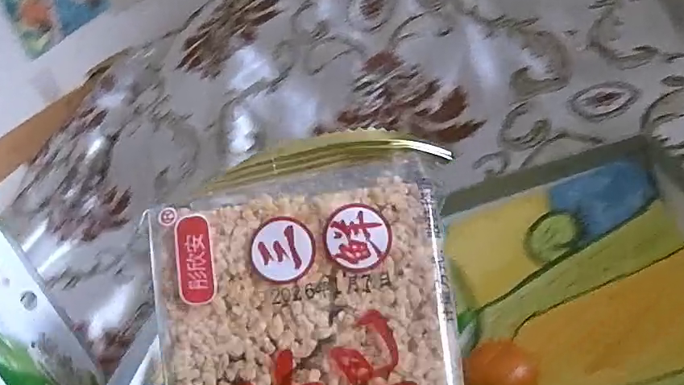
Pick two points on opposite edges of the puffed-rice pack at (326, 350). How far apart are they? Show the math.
Physical size: about 6.5 cm
Opposite edges: (161, 368), (457, 337)
Size in the image = sqrt((457 - 161)^2 + (368 - 337)^2) = 298 px
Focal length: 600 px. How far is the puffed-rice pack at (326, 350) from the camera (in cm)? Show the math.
Depth = focal length * physical size / size in the image = 600 * 6.5 / 298 = 13.1 cm
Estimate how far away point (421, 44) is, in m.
0.572
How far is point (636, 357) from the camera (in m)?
0.235
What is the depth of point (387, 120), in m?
0.550
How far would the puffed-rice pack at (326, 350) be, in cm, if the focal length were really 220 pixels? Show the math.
Depth = focal length * physical size / size in the image = 220 * 6.5 / 298 = 4.8 cm
